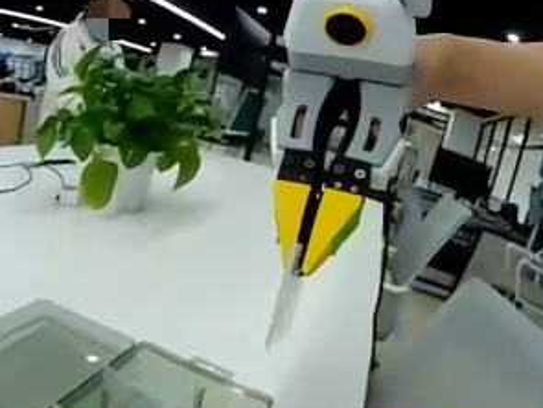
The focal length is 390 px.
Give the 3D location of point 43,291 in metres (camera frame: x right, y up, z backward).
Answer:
(-0.254, -0.092, -0.370)

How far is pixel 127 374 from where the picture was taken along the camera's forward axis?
0.256m

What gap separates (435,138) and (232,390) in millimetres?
5751

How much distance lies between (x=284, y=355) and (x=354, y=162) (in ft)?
0.852

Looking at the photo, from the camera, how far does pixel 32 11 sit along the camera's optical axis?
4205mm

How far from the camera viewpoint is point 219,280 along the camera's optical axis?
0.528 m

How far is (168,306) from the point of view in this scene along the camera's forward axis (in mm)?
423

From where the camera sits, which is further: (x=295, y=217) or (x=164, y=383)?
(x=164, y=383)

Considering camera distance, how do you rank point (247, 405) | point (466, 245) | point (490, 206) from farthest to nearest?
point (490, 206), point (466, 245), point (247, 405)

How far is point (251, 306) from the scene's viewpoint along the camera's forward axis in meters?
0.477

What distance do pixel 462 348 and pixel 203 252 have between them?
0.427 metres

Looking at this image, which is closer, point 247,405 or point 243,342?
point 247,405

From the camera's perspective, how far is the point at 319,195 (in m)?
0.207

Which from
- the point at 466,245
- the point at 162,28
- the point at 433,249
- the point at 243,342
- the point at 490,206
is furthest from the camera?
the point at 162,28

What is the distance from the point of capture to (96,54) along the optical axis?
2.139 ft

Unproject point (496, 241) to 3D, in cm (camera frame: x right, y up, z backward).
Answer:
(164.6, -22.7, -248.8)

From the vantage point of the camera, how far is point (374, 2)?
179 millimetres

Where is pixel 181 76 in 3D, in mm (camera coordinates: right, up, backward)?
(-164, 244, -689)

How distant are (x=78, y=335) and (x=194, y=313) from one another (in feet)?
0.522

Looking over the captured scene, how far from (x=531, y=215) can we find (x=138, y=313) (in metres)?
3.040

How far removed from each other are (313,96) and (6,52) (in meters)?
5.662

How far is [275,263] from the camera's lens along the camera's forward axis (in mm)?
648

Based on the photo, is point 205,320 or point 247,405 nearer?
point 247,405
